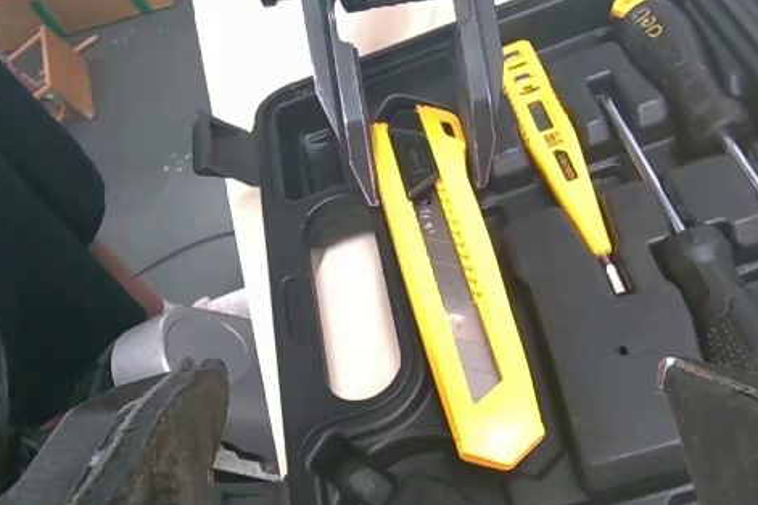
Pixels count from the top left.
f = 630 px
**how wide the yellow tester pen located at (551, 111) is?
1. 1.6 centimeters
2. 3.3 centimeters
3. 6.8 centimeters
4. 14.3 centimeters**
1

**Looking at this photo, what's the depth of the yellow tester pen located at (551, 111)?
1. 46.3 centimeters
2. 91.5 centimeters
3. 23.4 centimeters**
3

